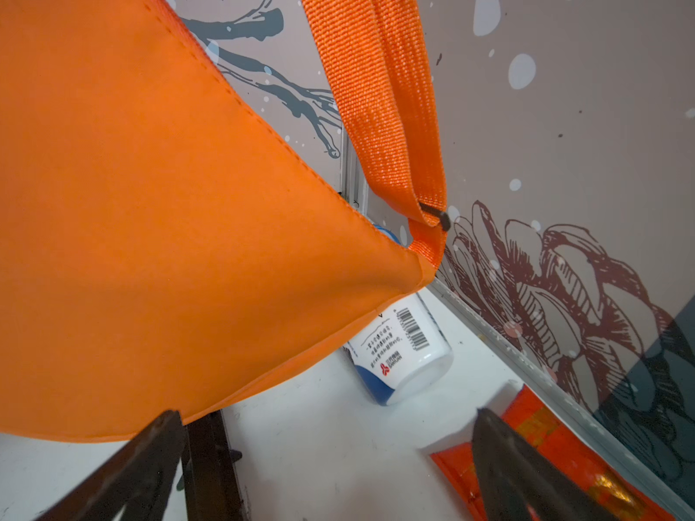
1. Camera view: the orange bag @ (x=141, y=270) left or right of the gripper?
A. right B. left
B
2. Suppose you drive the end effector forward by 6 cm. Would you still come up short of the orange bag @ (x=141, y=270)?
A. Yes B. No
B
